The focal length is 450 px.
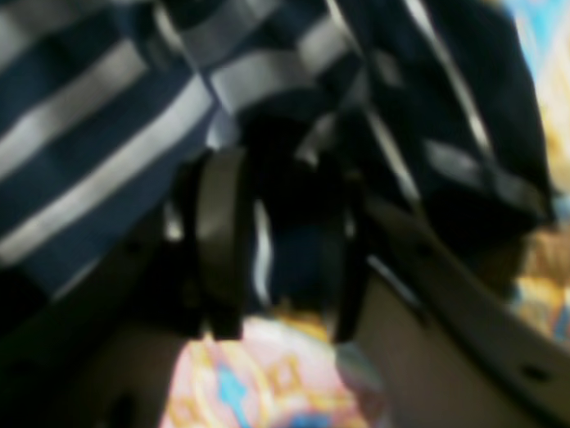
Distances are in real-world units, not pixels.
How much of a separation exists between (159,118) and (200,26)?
3.3 cm

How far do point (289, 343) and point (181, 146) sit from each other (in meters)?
0.085

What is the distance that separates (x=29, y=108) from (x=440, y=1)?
0.467 ft

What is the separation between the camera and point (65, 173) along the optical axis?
154mm

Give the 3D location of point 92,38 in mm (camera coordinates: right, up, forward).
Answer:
(-65, 59, 148)

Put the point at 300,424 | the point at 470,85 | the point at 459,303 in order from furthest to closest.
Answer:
the point at 300,424 → the point at 470,85 → the point at 459,303

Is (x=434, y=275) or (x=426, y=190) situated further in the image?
(x=426, y=190)

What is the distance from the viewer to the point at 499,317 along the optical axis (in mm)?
66

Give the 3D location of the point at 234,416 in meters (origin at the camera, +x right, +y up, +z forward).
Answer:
(-0.020, -0.081, 0.179)

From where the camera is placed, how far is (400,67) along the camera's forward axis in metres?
0.142

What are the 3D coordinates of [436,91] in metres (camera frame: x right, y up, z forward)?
(0.047, 0.039, 0.142)

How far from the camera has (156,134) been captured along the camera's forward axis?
151mm

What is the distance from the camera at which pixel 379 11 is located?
0.465 ft

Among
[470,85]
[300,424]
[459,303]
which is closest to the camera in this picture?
[459,303]

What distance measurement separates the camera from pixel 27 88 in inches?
5.91

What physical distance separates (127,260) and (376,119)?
0.092 meters

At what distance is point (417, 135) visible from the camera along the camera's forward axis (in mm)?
142

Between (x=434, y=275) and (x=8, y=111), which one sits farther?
(x=8, y=111)

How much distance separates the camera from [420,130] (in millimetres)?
142

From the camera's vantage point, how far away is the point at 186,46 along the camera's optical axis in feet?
0.485

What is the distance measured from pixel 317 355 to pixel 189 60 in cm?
11.7

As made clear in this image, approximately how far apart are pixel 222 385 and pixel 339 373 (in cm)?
4.7

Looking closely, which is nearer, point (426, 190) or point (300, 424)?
point (426, 190)
